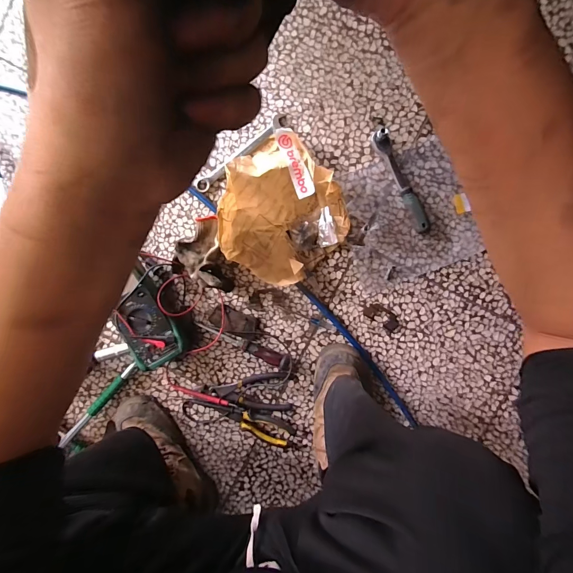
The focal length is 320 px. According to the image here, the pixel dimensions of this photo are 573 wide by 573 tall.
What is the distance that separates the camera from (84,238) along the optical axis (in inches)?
5.15

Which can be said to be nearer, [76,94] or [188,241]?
[76,94]

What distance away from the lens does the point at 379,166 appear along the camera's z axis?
0.600 metres

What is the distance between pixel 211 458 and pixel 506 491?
1.919 ft

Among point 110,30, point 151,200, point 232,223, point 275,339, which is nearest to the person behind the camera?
point 110,30

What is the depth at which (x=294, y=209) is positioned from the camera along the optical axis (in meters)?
0.596

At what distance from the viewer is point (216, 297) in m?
0.629

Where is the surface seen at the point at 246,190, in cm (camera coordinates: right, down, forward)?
(-6.9, -16.6, 54.8)

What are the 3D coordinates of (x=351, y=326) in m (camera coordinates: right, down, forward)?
(0.128, 0.078, 0.633)

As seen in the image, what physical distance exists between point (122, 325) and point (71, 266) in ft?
1.541

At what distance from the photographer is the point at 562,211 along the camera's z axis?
0.179 metres

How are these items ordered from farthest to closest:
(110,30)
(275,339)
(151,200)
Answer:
(275,339) → (151,200) → (110,30)

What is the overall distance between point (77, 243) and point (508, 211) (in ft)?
0.773

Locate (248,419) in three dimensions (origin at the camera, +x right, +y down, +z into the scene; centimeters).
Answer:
(-7.6, 26.1, 63.2)

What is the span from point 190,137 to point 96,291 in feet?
0.293

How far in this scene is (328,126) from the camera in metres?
0.594

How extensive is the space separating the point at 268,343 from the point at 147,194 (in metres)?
0.524

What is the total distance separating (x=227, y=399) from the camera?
0.636 m

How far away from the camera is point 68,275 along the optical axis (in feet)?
0.468

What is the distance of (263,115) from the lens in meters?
0.594

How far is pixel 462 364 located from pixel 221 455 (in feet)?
1.701

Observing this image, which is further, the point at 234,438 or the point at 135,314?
the point at 234,438

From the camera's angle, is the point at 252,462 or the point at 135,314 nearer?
the point at 135,314
